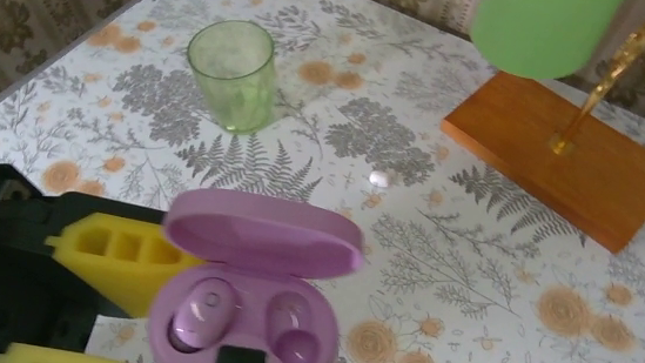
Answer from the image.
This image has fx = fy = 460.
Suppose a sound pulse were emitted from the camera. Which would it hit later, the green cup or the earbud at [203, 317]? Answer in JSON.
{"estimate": "the green cup"}
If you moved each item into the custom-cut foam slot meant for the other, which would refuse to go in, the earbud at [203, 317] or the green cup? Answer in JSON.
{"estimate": "the green cup"}
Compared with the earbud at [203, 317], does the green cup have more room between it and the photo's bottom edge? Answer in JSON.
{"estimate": "yes"}
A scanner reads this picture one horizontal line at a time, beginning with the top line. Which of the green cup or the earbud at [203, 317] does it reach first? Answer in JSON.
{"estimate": "the green cup"}
